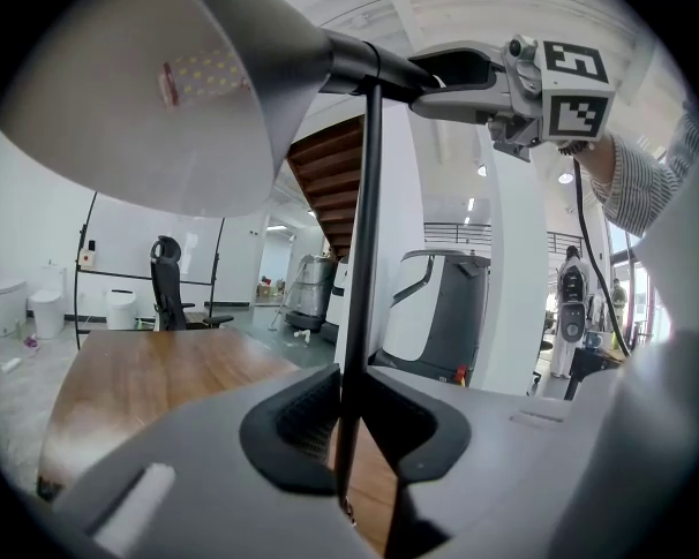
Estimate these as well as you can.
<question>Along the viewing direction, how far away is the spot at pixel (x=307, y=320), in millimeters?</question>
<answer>2291 millimeters, roughly.</answer>
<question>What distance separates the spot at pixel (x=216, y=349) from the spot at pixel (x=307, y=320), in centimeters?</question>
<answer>Just about 185.3 centimeters.</answer>
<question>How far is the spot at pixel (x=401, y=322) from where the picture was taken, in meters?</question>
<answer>The spot at pixel (x=401, y=322) sits about 1.226 meters away.</answer>
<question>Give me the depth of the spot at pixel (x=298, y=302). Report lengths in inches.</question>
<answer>That's 98.5 inches.</answer>
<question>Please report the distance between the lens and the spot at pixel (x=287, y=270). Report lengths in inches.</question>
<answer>I'd estimate 176.5 inches.</answer>
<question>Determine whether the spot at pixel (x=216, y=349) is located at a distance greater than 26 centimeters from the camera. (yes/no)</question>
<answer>yes</answer>
